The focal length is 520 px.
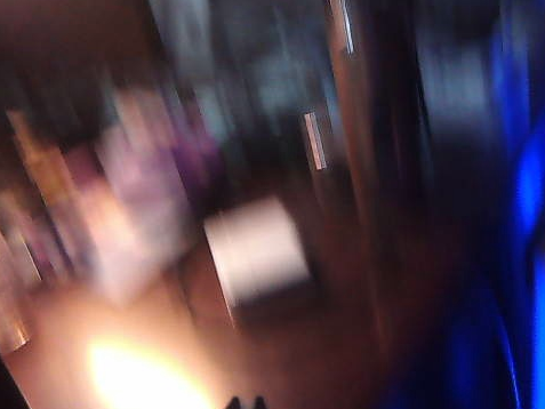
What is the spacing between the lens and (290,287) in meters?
0.46

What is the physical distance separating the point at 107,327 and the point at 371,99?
1.087 feet

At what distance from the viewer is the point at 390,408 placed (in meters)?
0.34

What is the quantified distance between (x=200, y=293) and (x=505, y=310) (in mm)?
281

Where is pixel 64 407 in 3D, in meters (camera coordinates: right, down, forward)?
(-0.162, 0.159, 0.415)

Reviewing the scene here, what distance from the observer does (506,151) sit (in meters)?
0.56

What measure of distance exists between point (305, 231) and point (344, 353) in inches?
8.15

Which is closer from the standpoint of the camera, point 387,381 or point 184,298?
point 387,381

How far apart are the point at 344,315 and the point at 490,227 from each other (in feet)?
0.60

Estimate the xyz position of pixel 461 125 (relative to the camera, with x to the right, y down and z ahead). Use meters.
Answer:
(0.211, -0.089, 0.576)

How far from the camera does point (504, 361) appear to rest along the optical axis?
16.00 inches

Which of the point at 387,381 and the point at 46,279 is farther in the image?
the point at 46,279

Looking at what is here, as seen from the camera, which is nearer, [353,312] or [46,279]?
[353,312]

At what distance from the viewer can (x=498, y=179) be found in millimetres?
575

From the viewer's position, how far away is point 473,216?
1.737ft

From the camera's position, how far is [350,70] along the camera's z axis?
48.6 cm

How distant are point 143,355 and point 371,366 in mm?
197

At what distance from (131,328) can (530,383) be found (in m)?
0.34

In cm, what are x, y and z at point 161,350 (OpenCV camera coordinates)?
(-9.5, 12.5, 45.1)

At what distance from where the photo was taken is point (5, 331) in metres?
0.52

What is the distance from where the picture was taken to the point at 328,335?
41.7cm
